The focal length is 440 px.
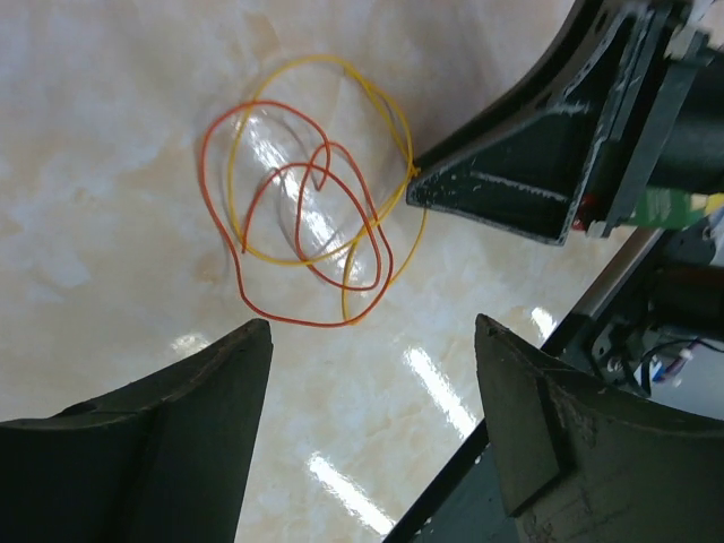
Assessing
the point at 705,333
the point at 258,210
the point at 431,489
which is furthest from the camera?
the point at 705,333

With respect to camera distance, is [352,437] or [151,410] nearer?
[151,410]

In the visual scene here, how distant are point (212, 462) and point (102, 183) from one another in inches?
5.44

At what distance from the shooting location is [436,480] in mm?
304

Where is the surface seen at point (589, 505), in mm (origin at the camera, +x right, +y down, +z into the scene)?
(35, 37, 70)

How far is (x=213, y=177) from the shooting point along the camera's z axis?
7.98 inches

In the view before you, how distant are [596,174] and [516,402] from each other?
13.0 centimetres

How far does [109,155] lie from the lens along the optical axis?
0.181m

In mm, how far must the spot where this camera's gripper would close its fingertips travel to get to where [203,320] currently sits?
99

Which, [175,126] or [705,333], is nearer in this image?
[175,126]

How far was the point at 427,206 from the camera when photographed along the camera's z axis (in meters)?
0.226

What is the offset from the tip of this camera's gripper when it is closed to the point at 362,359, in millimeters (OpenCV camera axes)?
(-4, 32, 109)

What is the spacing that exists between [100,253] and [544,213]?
197 millimetres

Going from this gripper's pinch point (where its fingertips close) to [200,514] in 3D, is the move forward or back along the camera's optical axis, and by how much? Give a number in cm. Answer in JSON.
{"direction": "back", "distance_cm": 5.9}

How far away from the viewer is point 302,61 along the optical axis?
21.6cm

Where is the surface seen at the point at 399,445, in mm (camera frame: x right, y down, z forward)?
(20, 110, 282)

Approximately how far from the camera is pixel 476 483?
0.320 metres

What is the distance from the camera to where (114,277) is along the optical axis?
0.617ft

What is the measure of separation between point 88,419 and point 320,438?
20.0cm

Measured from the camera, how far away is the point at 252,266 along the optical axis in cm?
21.8

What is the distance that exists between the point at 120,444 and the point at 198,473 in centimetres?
3.2

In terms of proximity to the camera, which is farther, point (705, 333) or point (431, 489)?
point (705, 333)

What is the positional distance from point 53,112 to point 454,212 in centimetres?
17.7

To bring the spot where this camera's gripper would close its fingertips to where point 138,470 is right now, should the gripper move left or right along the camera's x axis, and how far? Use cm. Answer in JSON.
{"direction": "left", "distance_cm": 3.6}

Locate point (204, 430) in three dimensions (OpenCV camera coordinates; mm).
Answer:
(-34, 33, 91)

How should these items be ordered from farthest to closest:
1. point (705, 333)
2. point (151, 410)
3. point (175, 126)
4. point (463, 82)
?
1. point (705, 333)
2. point (463, 82)
3. point (175, 126)
4. point (151, 410)

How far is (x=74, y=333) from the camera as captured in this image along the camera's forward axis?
0.183 m
